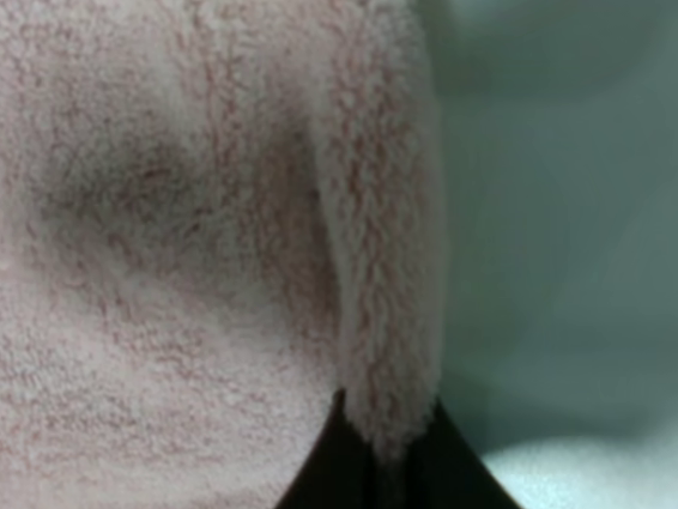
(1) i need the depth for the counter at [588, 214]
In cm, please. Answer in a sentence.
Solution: Measured from the camera, the counter at [588, 214] is 10.1 centimeters away.
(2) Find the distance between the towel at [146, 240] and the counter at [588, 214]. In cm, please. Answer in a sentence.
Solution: A string stretched from the towel at [146, 240] to the counter at [588, 214] would measure 6.6 centimeters.
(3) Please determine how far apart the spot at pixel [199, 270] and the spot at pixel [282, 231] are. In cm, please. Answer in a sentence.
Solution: As the crow flies, the spot at pixel [199, 270] to the spot at pixel [282, 231] is 1.5 centimeters.
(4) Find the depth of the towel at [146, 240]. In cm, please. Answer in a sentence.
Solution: By my estimate, the towel at [146, 240] is 11.4 centimeters from the camera.
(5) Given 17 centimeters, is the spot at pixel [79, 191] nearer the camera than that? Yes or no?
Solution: yes
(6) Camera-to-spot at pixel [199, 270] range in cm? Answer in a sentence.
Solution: The estimated depth of the spot at pixel [199, 270] from the camera is 11.4 centimeters.
